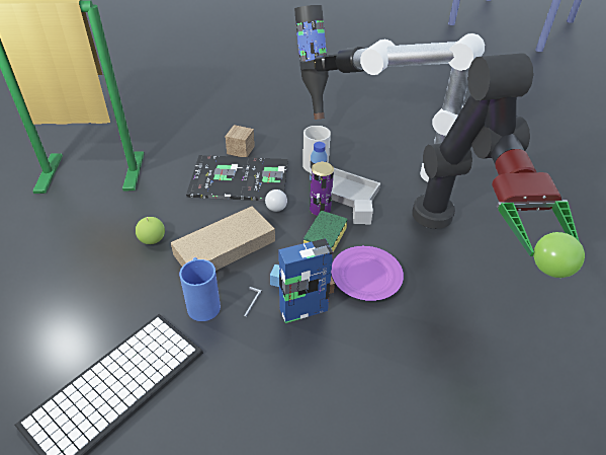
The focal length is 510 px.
Input: Could you estimate how far the can near [321, 187] is from the camera? [centimetres] A rough figure will do. Spell it out.
Output: One hundred twenty centimetres.
Input: Which of these is closer to the viewer: the keyboard near [107, 393] or the ball near [276, 200]?
Output: The keyboard.
Input: Which is more close to camera, the point at [305, 164] or the point at [547, 313]?
Output: The point at [547, 313].
Input: Order the point at [165, 25] and the book near [237, 177] by distance to the camera: which is closest?
Output: The book near [237, 177].
Input: Along the viewing direction, how far away is the point at [456, 52]? [centimetres] A rough figure will do. Spell it out.
Output: One hundred thirteen centimetres.
Input: I need to know which of the point at [224, 14] and the point at [480, 185] is farther from the camera.
Output: The point at [224, 14].
Input: camera to the point at [450, 83] distance pls
[centimetres] A rough figure will do. Spell it out.
Output: One hundred nineteen centimetres.
